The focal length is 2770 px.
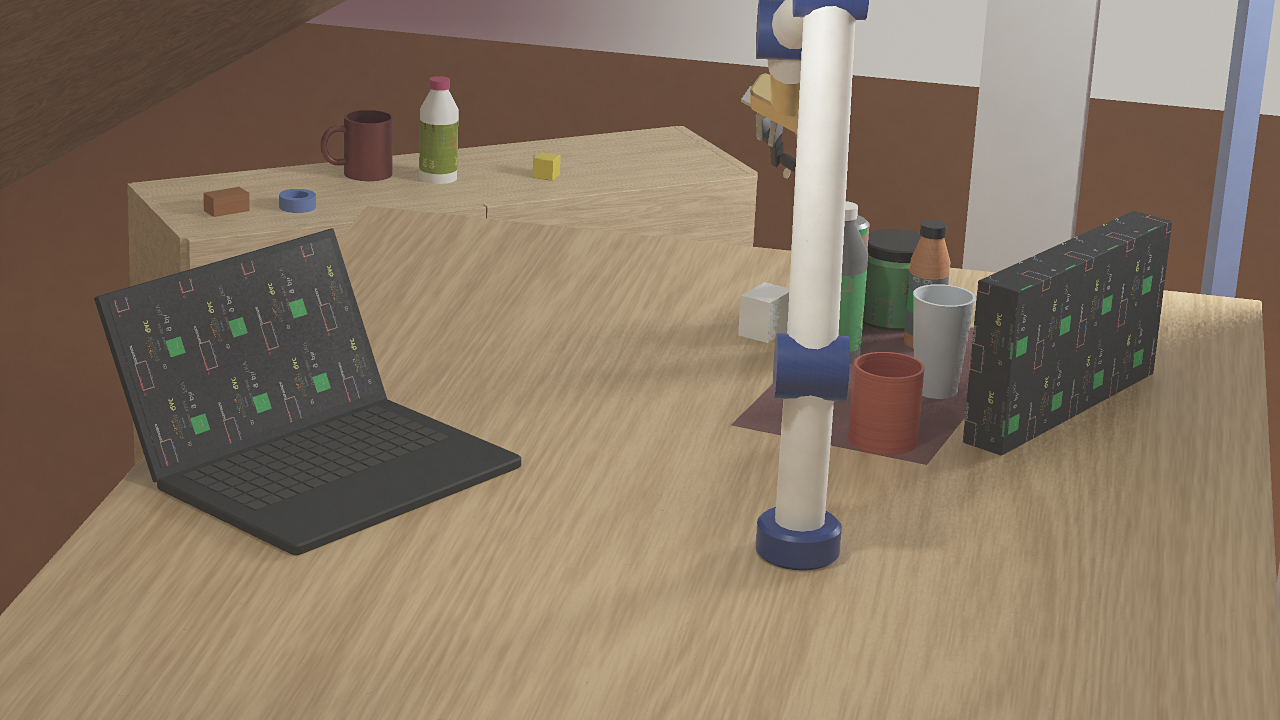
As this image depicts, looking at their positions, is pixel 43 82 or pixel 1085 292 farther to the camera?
pixel 43 82

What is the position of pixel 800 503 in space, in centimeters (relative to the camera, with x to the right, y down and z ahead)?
(15.3, 13.7, 264.1)

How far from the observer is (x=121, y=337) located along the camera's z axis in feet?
9.017

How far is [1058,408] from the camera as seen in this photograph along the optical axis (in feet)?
9.844

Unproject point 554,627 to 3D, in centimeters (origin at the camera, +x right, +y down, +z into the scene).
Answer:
(-7.8, 24.3, 252.0)

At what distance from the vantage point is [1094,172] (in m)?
6.914

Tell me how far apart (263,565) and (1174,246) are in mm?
4153

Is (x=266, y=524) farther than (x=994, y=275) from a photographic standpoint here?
No

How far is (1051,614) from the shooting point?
259.0 centimetres

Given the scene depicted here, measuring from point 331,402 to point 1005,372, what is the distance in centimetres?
70.8

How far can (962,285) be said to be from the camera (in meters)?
3.409

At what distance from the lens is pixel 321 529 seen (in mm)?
2661

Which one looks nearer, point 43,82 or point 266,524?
point 266,524

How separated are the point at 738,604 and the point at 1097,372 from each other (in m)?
0.661

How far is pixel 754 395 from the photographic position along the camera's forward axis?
3052 millimetres

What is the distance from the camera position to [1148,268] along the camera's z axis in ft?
10.105

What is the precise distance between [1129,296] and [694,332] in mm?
505
